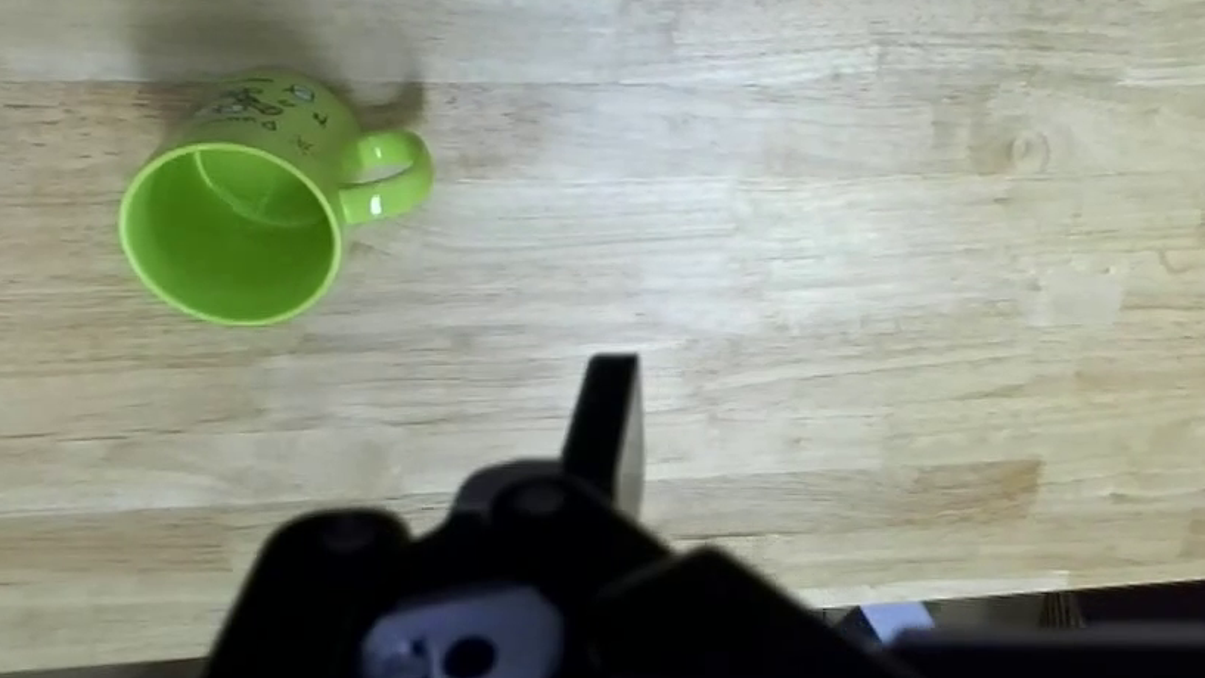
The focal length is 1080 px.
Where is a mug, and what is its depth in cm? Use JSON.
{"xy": [227, 245], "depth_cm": 50.6}
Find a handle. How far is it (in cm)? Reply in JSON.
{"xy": [391, 149], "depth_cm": 50.7}
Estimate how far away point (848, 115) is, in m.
0.567
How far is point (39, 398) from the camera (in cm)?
57.7
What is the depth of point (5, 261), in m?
0.538
